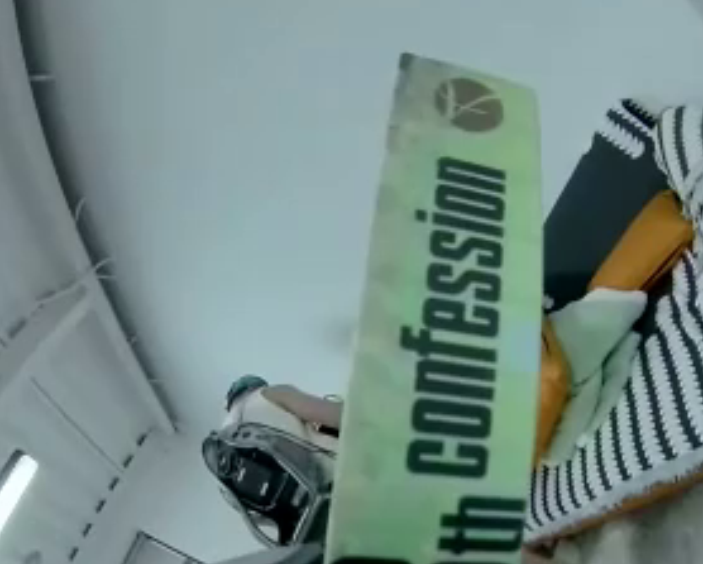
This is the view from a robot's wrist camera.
Seen from the camera, the point at x=150, y=537 lies at a depth of 288 cm.
The distance between the camera and the point at x=190, y=453 comes out to 321 cm.
The z-distance from the camera to the point at x=74, y=246 is 189 cm.
The depth of the point at x=246, y=102 is 125 cm.
The camera depth at the point at x=137, y=365 is 259 cm.
The direct distance between the point at x=190, y=453 and the point at x=150, y=537 works out to 91 cm.
The point at x=256, y=299 has a depth from the camera of 183 cm.
The camera depth at the point at x=322, y=226 is 144 cm.
